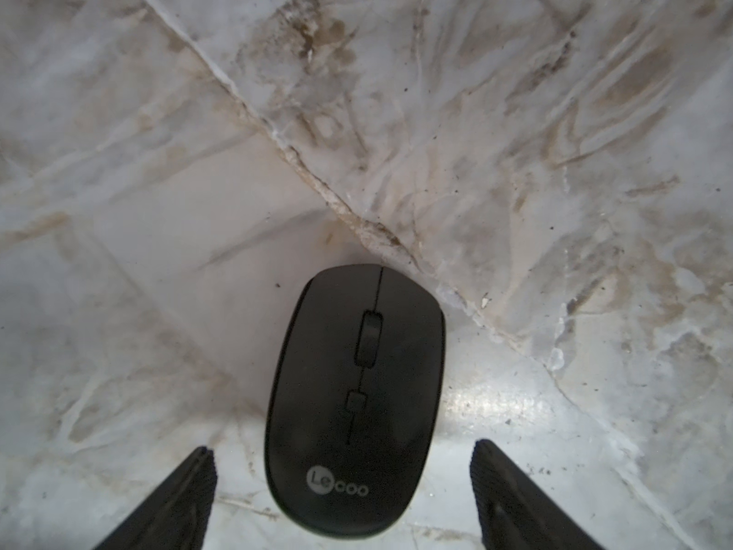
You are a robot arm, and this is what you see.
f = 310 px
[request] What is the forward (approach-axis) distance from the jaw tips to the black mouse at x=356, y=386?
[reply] around 14 millimetres
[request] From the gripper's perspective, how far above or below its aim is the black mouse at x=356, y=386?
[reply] up: 15 millimetres
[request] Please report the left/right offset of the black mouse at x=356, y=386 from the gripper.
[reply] right: 6 millimetres
